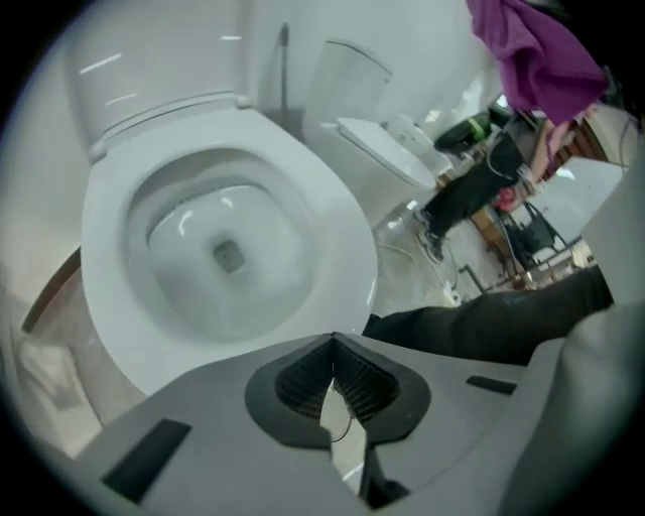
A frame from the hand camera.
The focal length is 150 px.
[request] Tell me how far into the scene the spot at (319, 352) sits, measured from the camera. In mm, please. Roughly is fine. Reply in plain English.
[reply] Maybe 88 mm.
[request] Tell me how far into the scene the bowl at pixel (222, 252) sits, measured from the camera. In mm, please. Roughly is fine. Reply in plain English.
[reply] Maybe 413 mm.
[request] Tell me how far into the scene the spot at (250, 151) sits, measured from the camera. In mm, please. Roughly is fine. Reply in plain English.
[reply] Maybe 236 mm.
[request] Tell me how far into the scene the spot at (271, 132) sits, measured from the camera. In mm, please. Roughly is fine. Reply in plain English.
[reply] Maybe 255 mm.
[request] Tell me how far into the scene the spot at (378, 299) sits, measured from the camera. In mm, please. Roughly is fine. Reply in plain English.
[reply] Maybe 738 mm.
